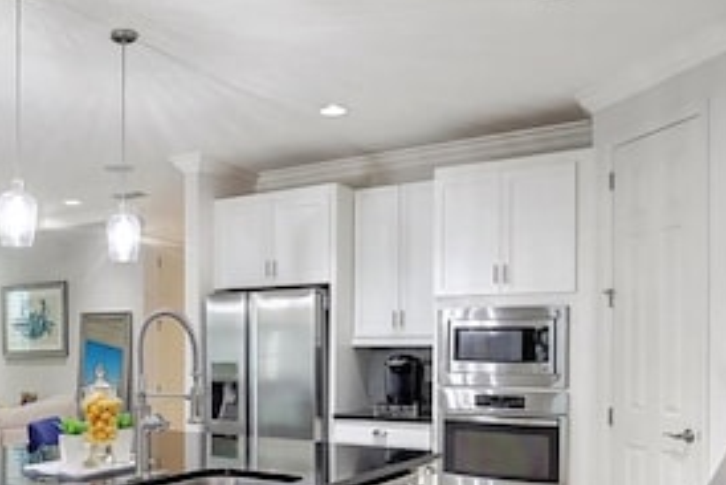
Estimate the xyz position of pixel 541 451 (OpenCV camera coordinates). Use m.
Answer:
(0.95, 1.16, 4.63)

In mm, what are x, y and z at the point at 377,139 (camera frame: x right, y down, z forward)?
(54, -625, 5402)

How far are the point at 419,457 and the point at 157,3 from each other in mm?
1991

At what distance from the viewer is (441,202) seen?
16.8ft

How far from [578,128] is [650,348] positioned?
4.83 ft

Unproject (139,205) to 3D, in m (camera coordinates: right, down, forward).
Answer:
(-2.05, -0.35, 7.34)

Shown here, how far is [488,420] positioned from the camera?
15.7 feet

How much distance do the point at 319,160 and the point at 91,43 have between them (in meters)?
2.50

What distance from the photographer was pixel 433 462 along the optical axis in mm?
3147

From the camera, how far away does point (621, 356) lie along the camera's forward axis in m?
4.40

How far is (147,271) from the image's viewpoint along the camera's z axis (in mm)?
8009

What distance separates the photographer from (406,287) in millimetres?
5346

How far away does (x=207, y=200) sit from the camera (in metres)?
5.73

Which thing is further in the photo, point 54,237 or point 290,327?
point 54,237

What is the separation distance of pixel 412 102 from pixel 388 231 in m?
1.05

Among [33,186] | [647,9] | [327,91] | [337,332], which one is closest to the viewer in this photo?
[647,9]

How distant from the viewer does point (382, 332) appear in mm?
5360

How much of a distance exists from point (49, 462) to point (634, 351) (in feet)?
9.65

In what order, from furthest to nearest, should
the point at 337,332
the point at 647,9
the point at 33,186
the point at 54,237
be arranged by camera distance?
the point at 54,237, the point at 33,186, the point at 337,332, the point at 647,9

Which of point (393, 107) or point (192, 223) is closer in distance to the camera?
point (393, 107)

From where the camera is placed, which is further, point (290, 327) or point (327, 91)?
point (290, 327)

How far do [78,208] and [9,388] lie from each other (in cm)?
244

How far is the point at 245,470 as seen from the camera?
2519 millimetres
